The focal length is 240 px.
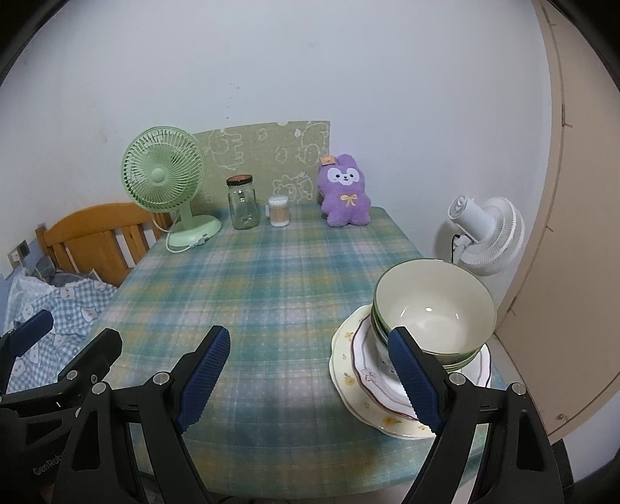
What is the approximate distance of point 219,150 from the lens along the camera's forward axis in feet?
2.06

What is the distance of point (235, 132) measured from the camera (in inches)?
23.75

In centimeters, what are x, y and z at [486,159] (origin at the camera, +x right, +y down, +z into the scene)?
(68.5, -40.6, 65.8)

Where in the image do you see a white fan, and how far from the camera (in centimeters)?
(484, 233), 60.0 centimeters

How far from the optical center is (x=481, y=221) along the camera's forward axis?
1.930 feet

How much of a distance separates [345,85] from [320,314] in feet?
2.06

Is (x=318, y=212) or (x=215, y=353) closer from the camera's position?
(x=215, y=353)

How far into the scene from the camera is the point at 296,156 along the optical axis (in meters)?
0.66

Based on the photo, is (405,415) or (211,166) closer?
(405,415)

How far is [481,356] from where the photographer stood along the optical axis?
0.21m

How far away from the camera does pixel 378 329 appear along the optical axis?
0.20 m

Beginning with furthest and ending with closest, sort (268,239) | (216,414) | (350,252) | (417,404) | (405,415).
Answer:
1. (268,239)
2. (350,252)
3. (216,414)
4. (405,415)
5. (417,404)

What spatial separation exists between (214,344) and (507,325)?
1.50m

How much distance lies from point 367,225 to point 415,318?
1.423 ft

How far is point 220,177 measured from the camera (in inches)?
26.63

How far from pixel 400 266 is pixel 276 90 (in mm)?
613

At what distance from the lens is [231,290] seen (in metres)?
0.42

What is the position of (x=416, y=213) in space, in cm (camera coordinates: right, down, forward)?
(38.9, -18.8, 78.1)
